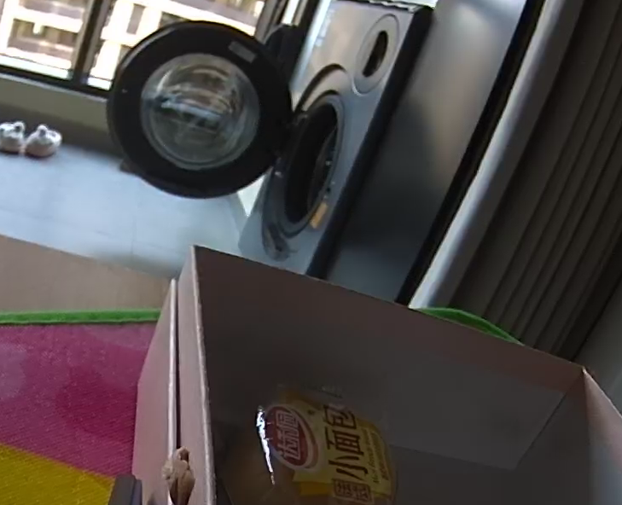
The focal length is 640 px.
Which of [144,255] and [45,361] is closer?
[45,361]

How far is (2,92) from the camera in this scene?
230.4cm

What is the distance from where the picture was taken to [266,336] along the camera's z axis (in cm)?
23.9

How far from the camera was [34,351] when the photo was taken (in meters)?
0.235

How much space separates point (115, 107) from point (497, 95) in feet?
3.559

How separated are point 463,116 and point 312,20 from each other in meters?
1.247

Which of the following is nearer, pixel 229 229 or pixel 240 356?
pixel 240 356

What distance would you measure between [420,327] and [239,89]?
1594mm

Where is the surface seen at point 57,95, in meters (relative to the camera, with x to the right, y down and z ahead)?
(-0.971, -0.653, 2.354)

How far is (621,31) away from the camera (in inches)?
31.95

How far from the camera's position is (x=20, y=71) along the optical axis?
7.868 ft

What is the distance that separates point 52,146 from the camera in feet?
6.791

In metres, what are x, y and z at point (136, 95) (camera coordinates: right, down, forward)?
(-0.461, -0.444, 1.687)

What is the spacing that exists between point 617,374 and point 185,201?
1.606 meters

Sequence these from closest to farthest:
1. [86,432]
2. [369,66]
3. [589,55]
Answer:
[86,432] < [589,55] < [369,66]

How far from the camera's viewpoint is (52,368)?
22.9 centimetres

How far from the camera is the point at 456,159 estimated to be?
973 mm

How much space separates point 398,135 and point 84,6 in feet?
6.012

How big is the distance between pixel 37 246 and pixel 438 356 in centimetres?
22.2

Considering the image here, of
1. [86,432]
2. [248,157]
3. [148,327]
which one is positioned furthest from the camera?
[248,157]

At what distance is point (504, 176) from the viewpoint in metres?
0.869

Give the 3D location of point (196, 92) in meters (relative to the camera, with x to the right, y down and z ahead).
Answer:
(-0.305, -0.456, 1.750)

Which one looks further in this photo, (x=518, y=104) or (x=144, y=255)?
(x=144, y=255)
